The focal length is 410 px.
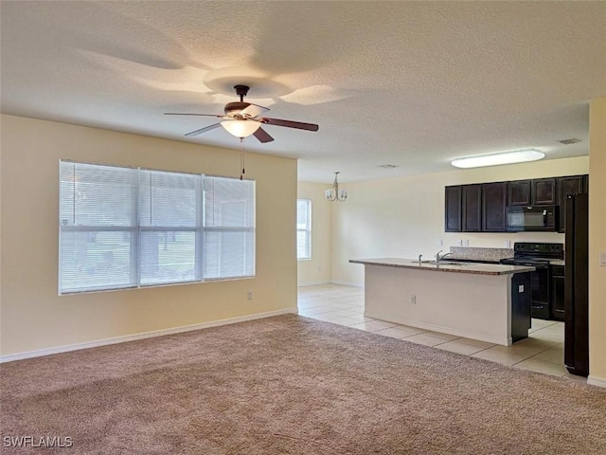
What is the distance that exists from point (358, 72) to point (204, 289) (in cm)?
358

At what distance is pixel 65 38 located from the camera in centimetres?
243

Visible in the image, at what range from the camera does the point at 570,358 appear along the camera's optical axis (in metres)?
3.76

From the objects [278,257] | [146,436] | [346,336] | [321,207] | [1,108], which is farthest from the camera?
[321,207]

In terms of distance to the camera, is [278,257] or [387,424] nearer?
[387,424]

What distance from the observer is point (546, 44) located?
246 centimetres

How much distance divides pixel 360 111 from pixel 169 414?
9.84 feet

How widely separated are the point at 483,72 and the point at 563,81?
0.67 m

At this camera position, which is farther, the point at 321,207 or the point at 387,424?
the point at 321,207

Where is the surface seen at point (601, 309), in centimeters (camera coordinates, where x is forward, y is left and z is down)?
(343, -248, 68)

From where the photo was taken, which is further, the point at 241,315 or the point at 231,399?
the point at 241,315

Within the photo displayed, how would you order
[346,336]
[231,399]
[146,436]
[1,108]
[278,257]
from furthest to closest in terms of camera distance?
[278,257] → [346,336] → [1,108] → [231,399] → [146,436]

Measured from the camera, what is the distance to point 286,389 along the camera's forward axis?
11.0 ft

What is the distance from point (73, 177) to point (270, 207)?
2.65 meters

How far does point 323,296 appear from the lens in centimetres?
809

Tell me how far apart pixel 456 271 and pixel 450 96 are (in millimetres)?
2357

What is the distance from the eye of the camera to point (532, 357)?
4.26 m

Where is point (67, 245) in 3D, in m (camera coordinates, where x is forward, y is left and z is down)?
(4.35, 2.48, 0.19)

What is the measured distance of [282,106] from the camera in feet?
12.4

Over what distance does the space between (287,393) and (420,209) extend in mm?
5647

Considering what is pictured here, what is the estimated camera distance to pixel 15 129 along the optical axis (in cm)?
408

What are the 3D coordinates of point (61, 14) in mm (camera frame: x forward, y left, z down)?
(2158, 1267, -1113)

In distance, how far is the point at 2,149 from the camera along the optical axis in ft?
13.2
